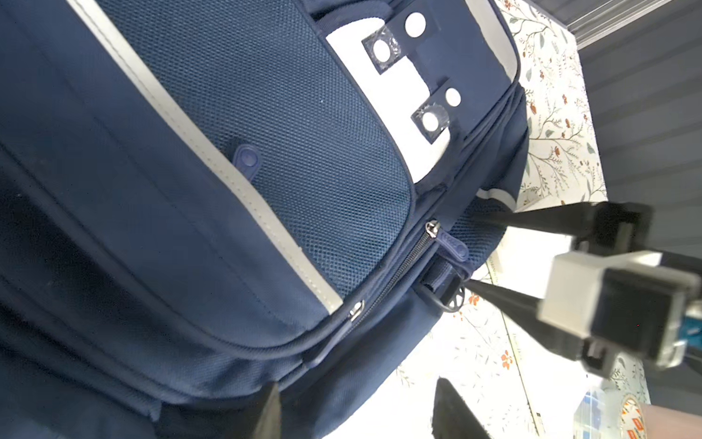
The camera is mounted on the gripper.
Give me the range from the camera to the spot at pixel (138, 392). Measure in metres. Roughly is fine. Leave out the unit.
0.13
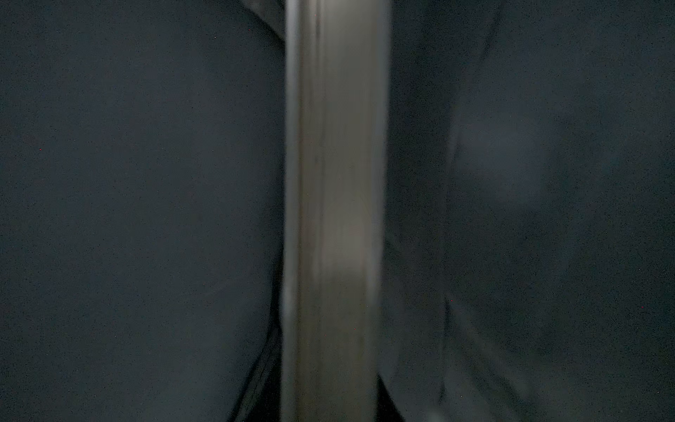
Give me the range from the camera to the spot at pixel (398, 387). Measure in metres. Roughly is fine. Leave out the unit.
0.06
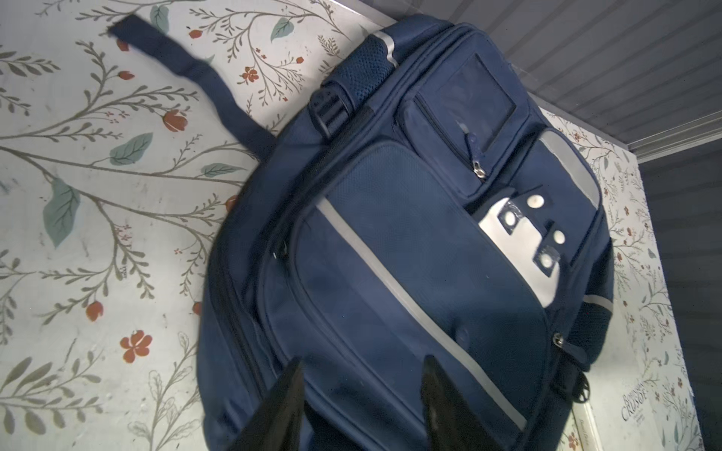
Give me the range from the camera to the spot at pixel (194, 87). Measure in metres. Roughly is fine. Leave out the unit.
0.20
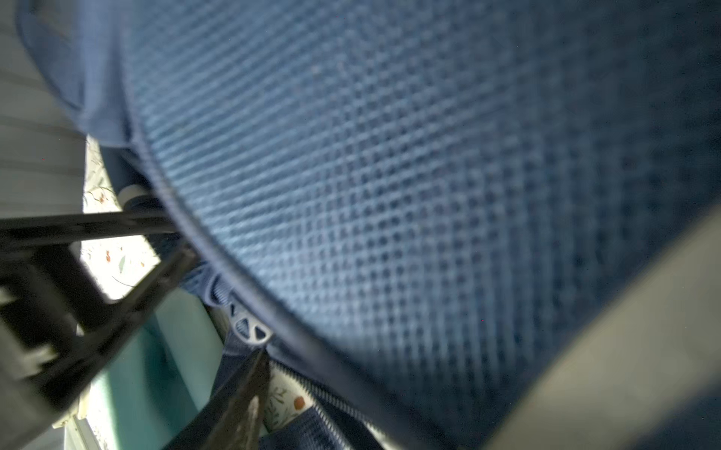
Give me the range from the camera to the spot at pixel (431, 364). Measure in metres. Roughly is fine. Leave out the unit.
0.07
